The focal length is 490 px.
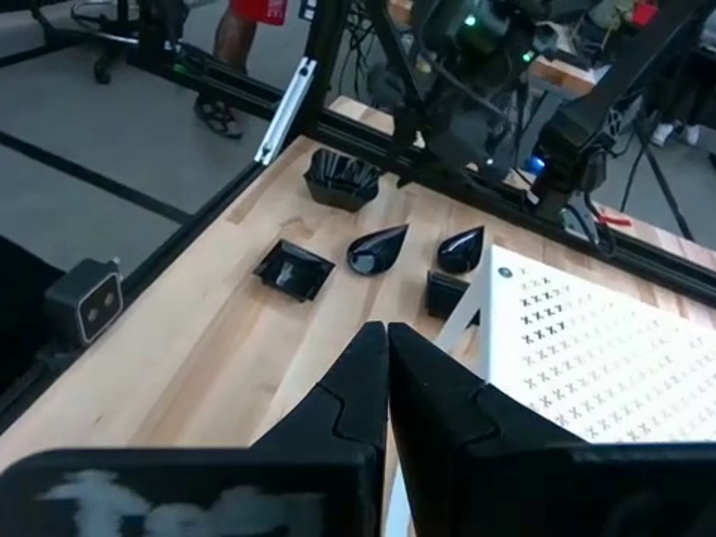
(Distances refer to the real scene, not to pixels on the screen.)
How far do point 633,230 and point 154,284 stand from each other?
711mm

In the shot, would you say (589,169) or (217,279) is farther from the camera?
(589,169)

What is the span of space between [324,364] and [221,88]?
1.539ft

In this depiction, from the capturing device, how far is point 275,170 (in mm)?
605

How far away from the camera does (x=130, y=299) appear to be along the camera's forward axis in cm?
39.8

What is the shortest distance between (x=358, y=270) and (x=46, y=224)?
4.618 ft

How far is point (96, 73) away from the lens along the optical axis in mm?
2212

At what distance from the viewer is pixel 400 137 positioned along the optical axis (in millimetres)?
550

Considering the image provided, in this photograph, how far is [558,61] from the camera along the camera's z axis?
1.523 m

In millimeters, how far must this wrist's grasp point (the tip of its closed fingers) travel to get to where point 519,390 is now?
158

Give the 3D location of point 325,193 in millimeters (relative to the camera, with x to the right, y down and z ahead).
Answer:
(-38, -89, 573)

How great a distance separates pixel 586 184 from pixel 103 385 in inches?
23.41

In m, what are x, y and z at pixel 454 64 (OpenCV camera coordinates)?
(0.092, -0.196, 0.466)

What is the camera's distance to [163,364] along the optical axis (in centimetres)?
36.6

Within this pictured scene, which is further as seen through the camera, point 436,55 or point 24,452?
point 436,55

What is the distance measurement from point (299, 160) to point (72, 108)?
1.838 metres

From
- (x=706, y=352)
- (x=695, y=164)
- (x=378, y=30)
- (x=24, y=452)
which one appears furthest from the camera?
(x=695, y=164)

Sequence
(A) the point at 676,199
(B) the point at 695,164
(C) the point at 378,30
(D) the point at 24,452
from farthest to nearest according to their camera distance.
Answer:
1. (B) the point at 695,164
2. (A) the point at 676,199
3. (C) the point at 378,30
4. (D) the point at 24,452

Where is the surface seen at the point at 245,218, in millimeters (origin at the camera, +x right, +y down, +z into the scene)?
(-121, -54, 519)

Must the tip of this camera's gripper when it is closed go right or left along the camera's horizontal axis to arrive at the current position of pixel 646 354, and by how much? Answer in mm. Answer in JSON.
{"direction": "right", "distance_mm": 167}

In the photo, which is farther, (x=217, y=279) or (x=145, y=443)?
(x=217, y=279)

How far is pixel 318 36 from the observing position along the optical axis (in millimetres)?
603

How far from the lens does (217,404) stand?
35.6 cm

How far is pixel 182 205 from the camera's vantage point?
175.2 centimetres

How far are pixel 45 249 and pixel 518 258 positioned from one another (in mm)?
1521

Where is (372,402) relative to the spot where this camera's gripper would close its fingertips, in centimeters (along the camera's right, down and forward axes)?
(-0.7, 0.1, -4.0)

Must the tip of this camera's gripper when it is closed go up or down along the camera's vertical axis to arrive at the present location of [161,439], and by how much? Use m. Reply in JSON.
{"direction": "down", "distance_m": 0.097}
